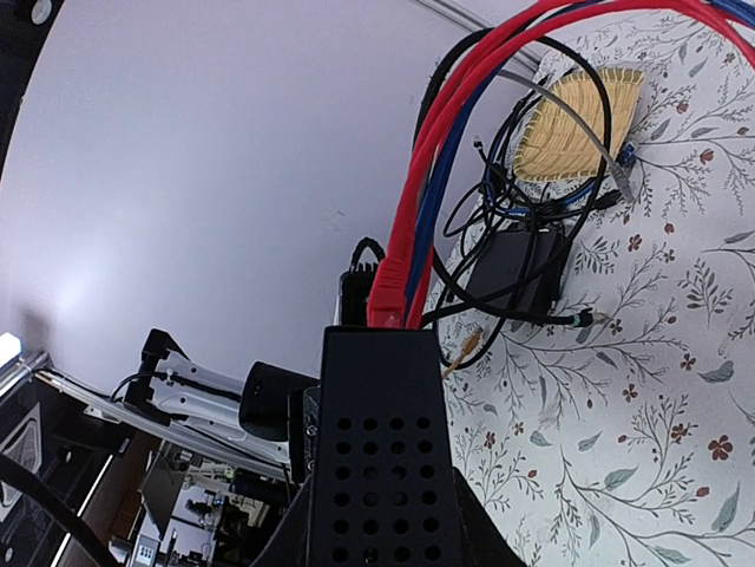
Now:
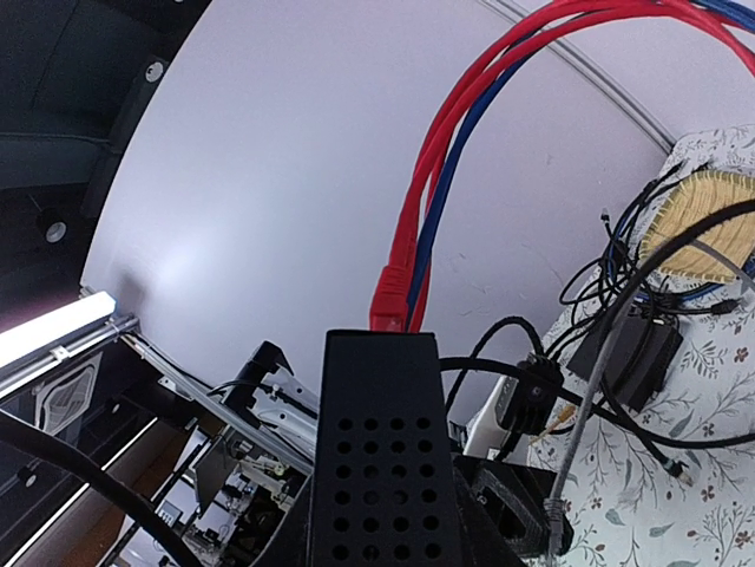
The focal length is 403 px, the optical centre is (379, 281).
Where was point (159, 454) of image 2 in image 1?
[125, 491]
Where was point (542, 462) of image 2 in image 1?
[459, 400]
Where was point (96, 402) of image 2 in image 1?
[47, 455]
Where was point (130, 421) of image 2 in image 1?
[86, 465]
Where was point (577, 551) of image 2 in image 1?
[511, 482]
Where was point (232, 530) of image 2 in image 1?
[214, 547]
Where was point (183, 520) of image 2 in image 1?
[163, 550]
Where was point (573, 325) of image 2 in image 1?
[464, 256]
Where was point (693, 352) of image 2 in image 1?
[584, 252]
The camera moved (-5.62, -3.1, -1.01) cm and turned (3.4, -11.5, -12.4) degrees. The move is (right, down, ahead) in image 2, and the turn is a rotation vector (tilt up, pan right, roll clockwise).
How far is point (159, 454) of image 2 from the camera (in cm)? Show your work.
In image 1: (125, 491)
Lens distortion: too large to triangulate
Depth by eye ≈ 479.2 cm
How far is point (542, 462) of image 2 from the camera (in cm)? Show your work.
In image 1: (459, 400)
Lens distortion: too large to triangulate
Depth by eye ≈ 46.6 cm
